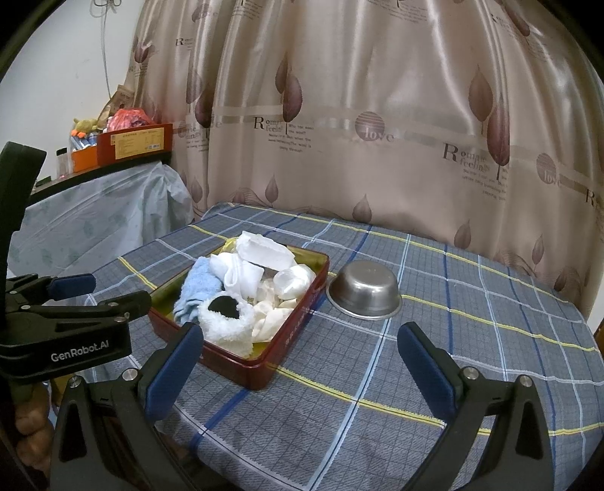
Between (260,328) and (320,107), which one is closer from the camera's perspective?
(260,328)

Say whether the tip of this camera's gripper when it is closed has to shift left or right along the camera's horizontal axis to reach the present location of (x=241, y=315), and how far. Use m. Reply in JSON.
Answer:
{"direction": "left", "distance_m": 0.062}

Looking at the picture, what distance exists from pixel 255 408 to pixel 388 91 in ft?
2.109

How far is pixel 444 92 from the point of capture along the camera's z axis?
36.3 centimetres

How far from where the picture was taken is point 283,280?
293 millimetres

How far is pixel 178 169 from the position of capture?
86.3 centimetres

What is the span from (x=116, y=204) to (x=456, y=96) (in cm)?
111.7

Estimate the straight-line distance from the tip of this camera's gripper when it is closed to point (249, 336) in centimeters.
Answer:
11.8

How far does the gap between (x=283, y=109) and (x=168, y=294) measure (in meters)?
0.541

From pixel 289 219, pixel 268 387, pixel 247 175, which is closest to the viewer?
pixel 268 387

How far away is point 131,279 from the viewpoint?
340mm

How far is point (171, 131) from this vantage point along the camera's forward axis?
784 millimetres

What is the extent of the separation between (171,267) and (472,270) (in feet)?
2.142

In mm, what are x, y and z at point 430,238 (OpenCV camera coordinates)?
(337, -49, 541)

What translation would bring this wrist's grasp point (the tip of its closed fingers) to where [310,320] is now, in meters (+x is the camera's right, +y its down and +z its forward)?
(0.012, 0.050, 0.180)

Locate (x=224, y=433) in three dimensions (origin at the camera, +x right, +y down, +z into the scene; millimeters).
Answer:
(-69, 158, 156)

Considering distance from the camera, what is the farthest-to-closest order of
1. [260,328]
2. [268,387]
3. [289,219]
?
1. [289,219]
2. [260,328]
3. [268,387]

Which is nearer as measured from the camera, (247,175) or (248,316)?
(248,316)

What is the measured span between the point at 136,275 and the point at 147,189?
593 millimetres

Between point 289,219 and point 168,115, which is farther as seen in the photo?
point 168,115

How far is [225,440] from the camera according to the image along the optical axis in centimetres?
15.0

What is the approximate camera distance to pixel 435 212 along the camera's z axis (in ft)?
1.675

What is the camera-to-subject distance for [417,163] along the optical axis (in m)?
0.482

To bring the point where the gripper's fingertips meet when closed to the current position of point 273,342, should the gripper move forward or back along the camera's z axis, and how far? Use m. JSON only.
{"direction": "forward", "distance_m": 0.081}

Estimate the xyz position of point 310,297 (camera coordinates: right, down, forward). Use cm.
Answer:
(1.2, 5.2, 29.5)

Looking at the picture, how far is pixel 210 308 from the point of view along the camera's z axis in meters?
0.230

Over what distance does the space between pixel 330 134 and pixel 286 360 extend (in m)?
0.509
